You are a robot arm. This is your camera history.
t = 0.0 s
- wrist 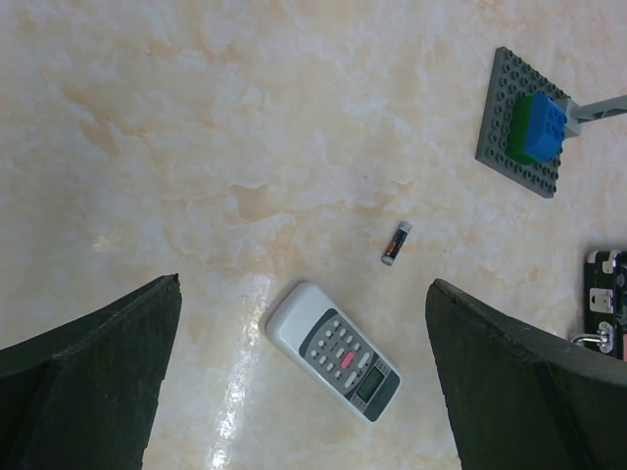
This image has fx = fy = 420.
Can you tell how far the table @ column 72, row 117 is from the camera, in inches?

10.1 inches.

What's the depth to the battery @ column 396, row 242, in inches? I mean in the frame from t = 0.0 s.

Roughly 14.9 inches from the viewpoint.

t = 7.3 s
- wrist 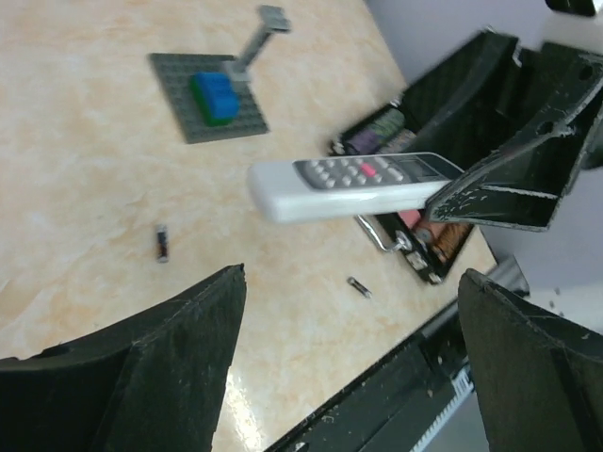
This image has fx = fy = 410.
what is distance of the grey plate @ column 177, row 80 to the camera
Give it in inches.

I'd say 21.5 inches.

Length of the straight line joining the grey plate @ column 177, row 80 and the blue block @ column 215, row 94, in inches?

Somewhere around 2.5 inches.

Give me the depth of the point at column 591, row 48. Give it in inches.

Roughly 8.5 inches.

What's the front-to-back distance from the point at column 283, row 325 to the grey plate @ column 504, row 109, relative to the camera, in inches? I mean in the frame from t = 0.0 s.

That's about 5.4 inches.

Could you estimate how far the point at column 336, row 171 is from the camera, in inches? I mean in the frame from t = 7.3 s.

The depth is 9.1 inches.

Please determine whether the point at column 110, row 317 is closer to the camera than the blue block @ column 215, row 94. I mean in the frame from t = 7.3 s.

yes

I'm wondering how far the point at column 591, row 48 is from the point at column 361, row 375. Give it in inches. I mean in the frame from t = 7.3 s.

About 18.2 inches apart.

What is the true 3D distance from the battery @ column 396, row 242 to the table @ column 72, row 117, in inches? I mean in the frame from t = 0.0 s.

It's about 10.5 inches.

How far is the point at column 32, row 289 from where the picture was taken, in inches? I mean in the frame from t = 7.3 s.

The camera is 15.4 inches from the point at column 32, row 289.

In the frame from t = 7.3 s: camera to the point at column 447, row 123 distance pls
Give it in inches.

Maybe 10.6 inches.

